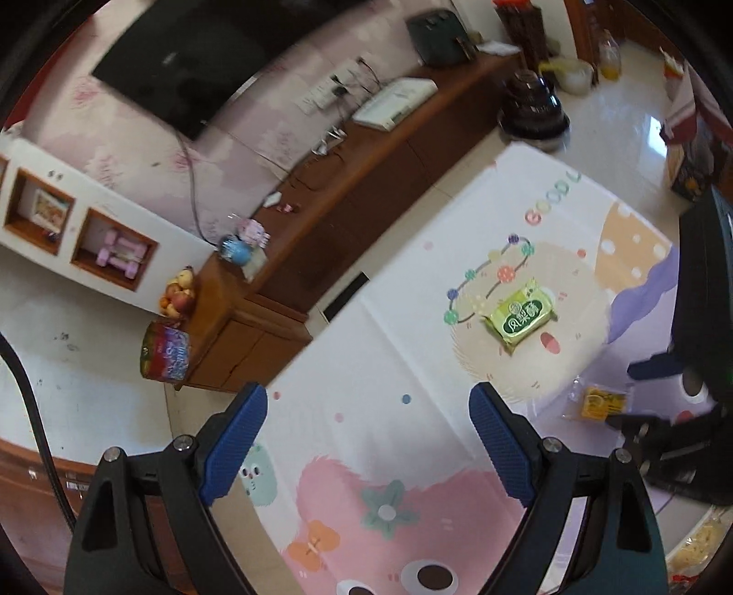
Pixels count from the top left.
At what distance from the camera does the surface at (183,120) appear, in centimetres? approx. 71.2 centimetres
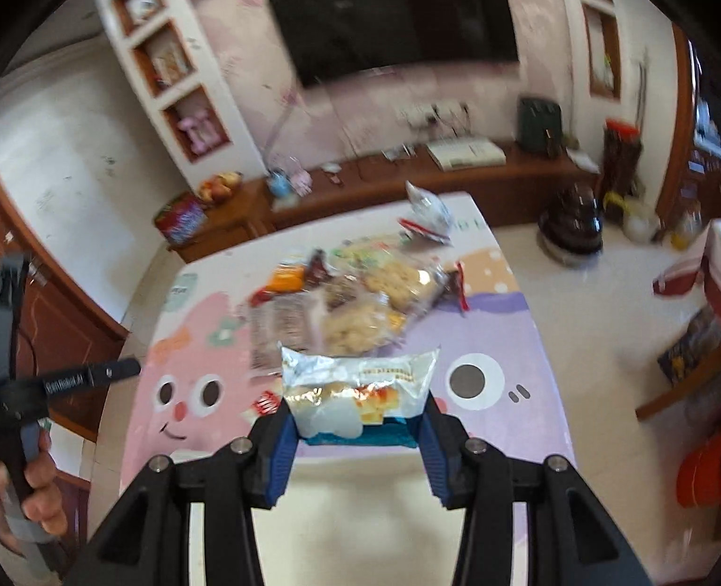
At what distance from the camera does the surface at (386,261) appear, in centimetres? approx. 40.7 centimetres
